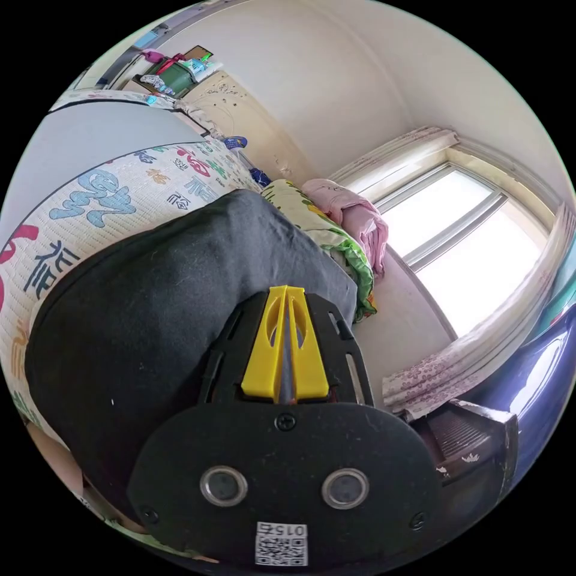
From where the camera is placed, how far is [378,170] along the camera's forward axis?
158.9 centimetres

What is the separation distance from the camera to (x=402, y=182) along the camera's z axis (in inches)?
68.32

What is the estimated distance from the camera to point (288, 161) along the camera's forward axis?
2.13 m

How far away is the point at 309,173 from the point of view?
7.734ft

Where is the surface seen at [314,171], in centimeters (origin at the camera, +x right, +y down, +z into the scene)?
(44.5, -193.9, 236.1)

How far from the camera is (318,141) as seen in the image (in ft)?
6.50

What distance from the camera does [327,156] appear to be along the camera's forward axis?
86.17 inches

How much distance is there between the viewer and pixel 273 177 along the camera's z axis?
2224mm

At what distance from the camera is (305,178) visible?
239.2 cm

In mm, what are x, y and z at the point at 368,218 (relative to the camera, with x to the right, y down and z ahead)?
(431, -384, 794)

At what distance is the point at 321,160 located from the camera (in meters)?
2.23
